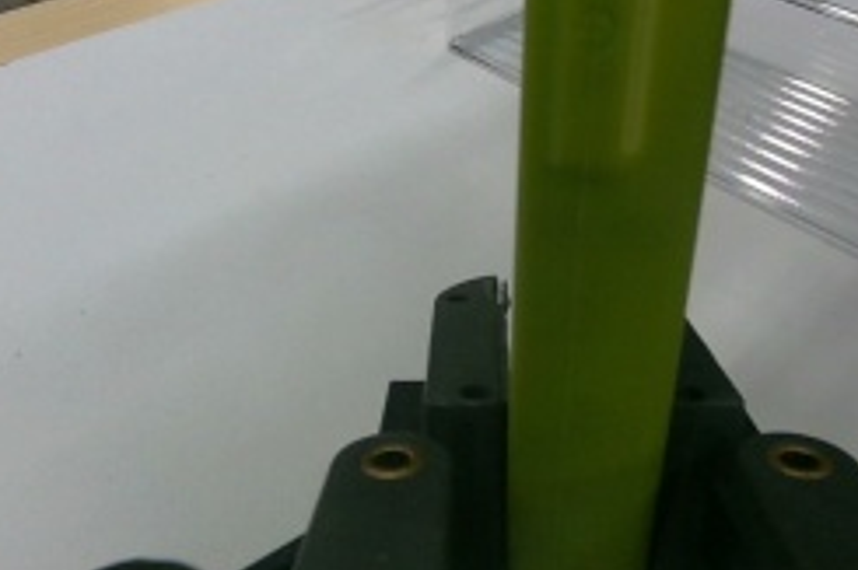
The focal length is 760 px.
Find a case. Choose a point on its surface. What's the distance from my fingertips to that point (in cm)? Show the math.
Where the fingertips would meet: pixel (551, 340), depth ≈ 11.4 cm
Case: pixel (611, 274), depth ≈ 6.5 cm
Forward = object depth - fingertip depth = 6.5 - 11.4 = -4.9 cm
Right of the fingertips ≈ 0.1 cm
Down from the fingertips ≈ -0.9 cm
Total distance = √(forward² + right² + down²) = √((-4.9)² + 0.1² + (-0.9)²) = 5.0 cm
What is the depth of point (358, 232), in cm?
25.4
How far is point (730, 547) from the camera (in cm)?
7.5
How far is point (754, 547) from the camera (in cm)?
6.7
